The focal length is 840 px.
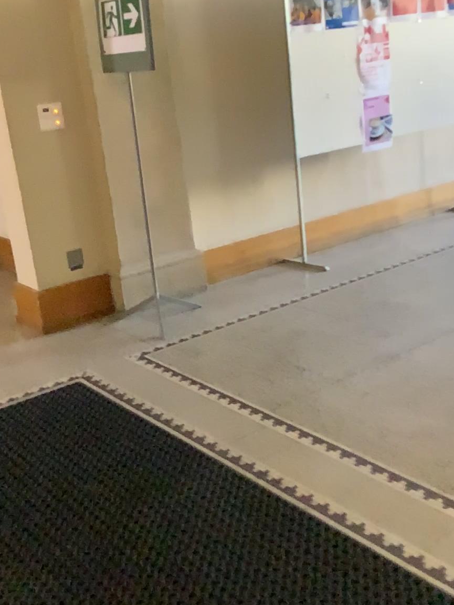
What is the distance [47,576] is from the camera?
2617mm

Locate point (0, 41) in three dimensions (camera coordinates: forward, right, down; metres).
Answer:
(4.42, -1.20, -1.38)

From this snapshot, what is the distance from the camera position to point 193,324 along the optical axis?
15.4ft

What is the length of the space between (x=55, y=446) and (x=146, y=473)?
0.50 meters

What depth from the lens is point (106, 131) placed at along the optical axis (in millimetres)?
4783

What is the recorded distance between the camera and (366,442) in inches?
126

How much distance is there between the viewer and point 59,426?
3.65 m

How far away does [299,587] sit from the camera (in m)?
2.43

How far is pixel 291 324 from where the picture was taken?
4.54 metres

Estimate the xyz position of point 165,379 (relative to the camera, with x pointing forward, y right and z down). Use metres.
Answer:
(4.03, -0.29, 0.37)

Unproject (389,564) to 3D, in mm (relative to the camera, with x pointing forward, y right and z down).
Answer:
(2474, 480, 771)

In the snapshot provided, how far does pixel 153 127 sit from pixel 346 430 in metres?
2.43

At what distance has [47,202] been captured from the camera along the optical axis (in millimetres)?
4770

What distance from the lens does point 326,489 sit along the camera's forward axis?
2910 millimetres
